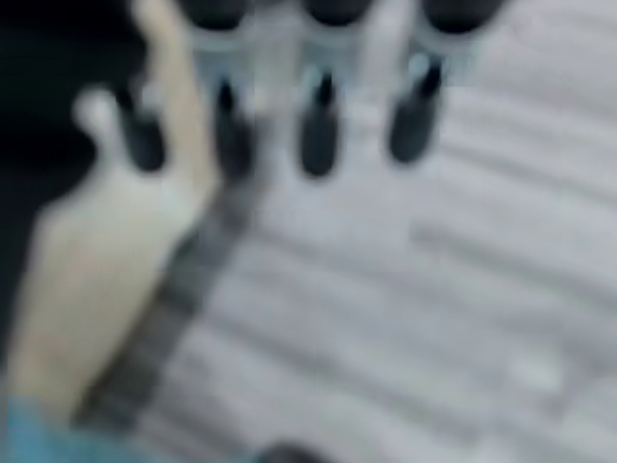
Camera distance of the point at (18, 423), in mm? 426 mm
Checking: how far is the point at (197, 47) from the point at (562, 213), in mm? 607 mm
Estimate the distance between the camera and the point at (101, 271). I need it in mm. 581 mm
Between the point at (197, 47) and the point at (442, 311), which is at greater depth? the point at (442, 311)
Find the distance between the point at (376, 421) and the camera. I need it in mm. 586 mm
